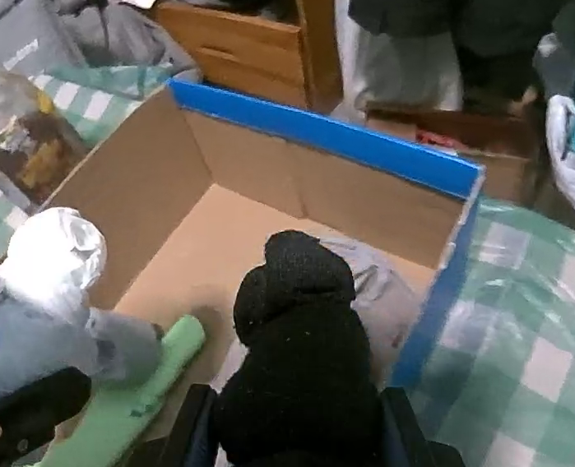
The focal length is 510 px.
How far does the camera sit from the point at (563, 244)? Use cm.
31.9
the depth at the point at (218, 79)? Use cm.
98.1
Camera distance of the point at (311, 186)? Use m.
0.339
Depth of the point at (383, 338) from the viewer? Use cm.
26.9
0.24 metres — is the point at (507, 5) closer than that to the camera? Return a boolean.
false
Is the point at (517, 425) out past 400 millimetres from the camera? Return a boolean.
false
